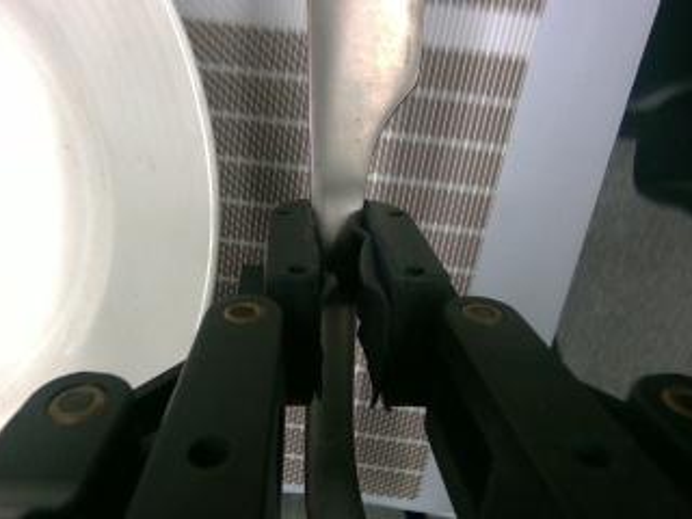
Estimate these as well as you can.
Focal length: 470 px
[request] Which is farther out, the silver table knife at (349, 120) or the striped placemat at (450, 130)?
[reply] striped placemat
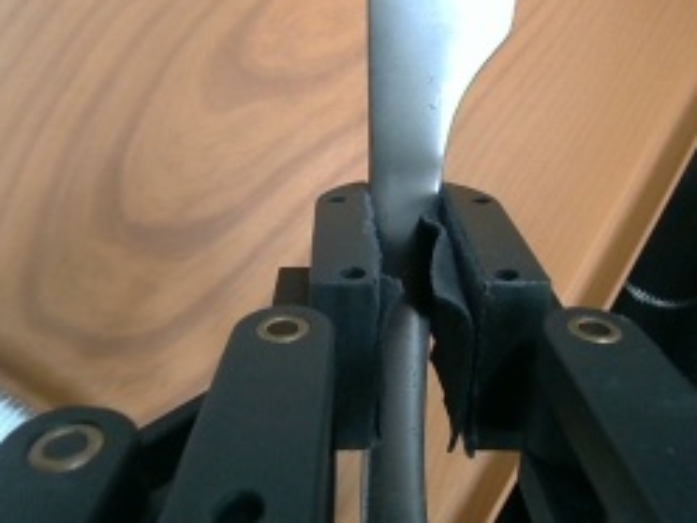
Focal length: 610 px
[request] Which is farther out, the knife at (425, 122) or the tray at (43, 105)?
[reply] tray
